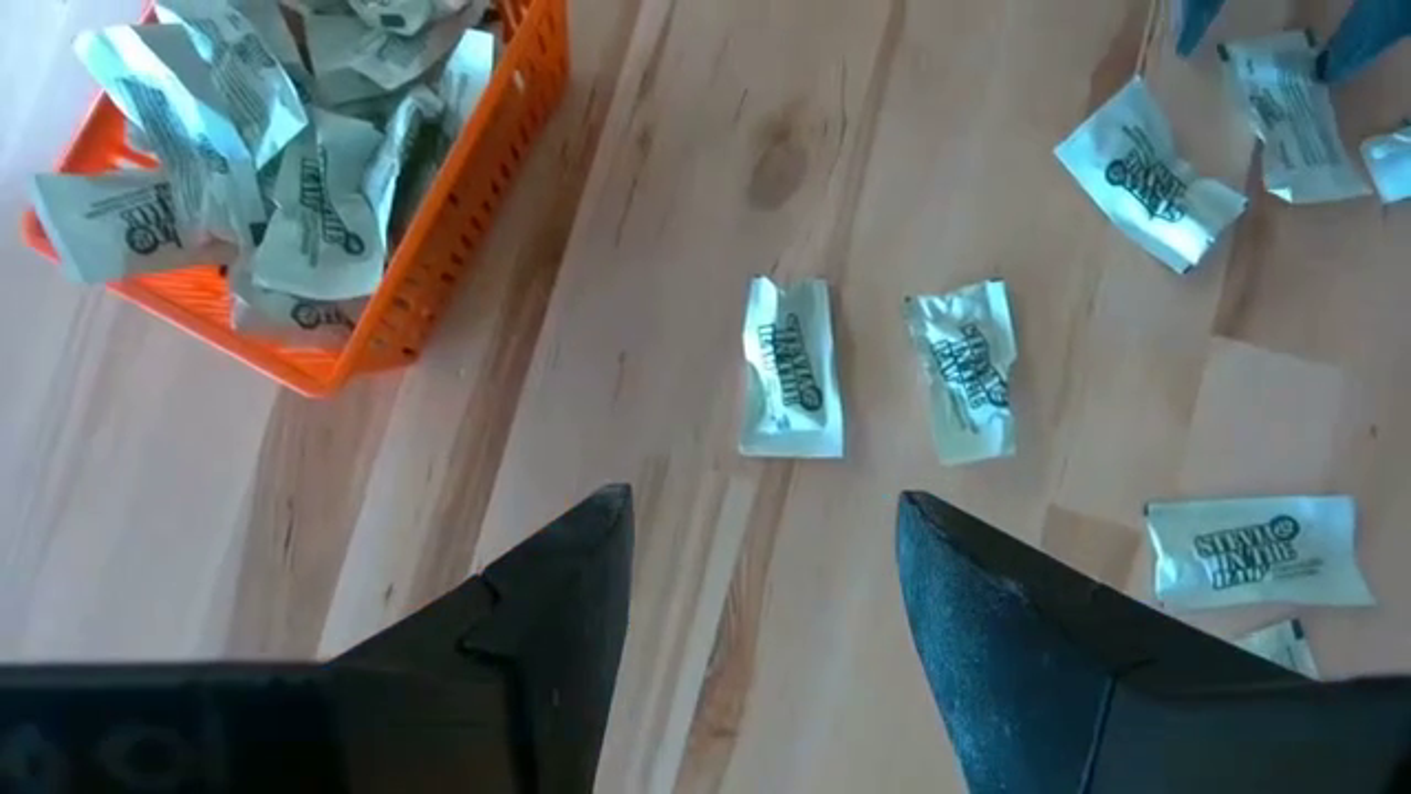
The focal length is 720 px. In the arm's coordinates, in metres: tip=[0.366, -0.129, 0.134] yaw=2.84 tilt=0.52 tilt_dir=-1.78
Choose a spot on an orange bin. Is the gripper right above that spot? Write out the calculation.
Orange bin: at (184, 296)
Where the gripper would land: (763, 524)
Error right in the picture ≈ -0.174 m
Error up in the picture ≈ 0.069 m
Picture right, in the arm's axes = (cos(yaw), sin(yaw)) = (cos(2.84), sin(2.84)) = (-0.955, 0.297)
Picture up, in the arm's axes = (-sin(yaw), cos(yaw)) = (-0.297, -0.955)
Move = error right × picture right + error up × picture up = -0.174 × (-0.955, 0.297) + 0.069 × (-0.297, -0.955) = (0.146, -0.118) m
Goal = tip + move = (0.366, -0.129) + (0.146, -0.118) = (0.512, -0.247) m
Distance to move = √(0.146² + (-0.118)²) = 0.188 m
Lined up (within 0.02 m)? 0.188 ≥ 0.02, so no
